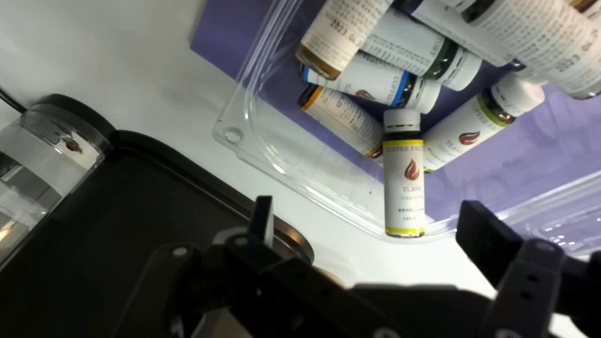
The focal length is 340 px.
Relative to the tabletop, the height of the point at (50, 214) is 9 centimeters.
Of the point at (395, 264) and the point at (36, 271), the point at (36, 271) is higher.
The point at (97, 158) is 3 centimeters above the tabletop.
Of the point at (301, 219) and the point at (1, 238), the point at (301, 219) is lower.
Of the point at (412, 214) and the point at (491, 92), the point at (412, 214) is higher.
